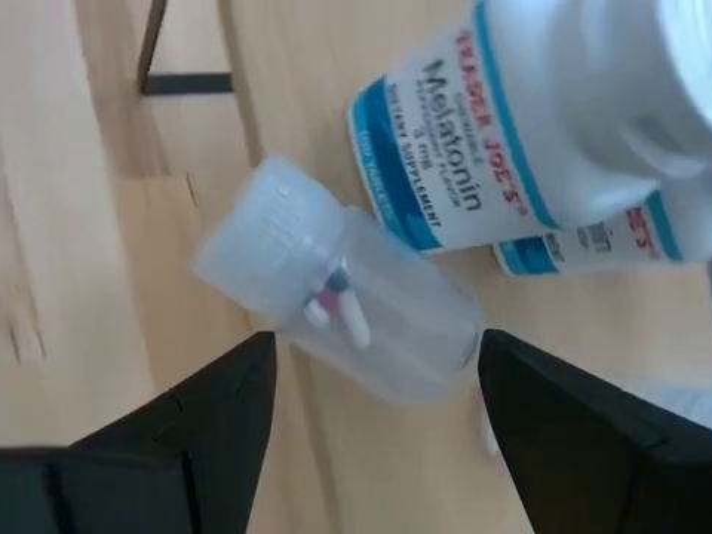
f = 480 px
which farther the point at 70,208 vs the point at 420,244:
point at 70,208
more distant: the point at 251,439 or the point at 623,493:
point at 251,439
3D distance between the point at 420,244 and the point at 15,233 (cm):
19.8
